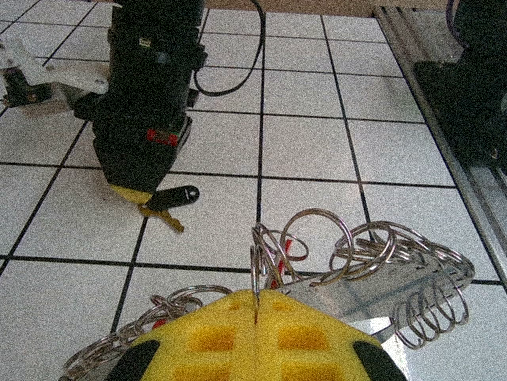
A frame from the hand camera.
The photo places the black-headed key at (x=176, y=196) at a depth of 29.0 cm.
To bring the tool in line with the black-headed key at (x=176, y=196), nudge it left.
